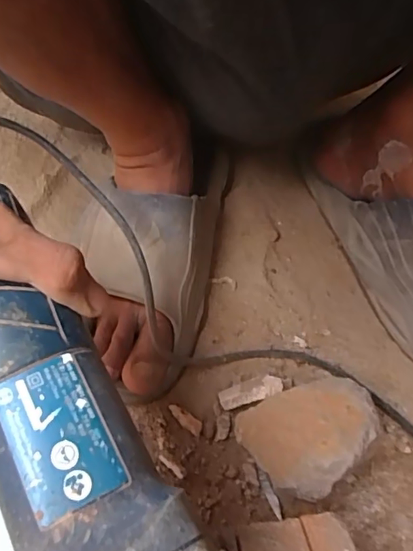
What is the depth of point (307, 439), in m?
0.30
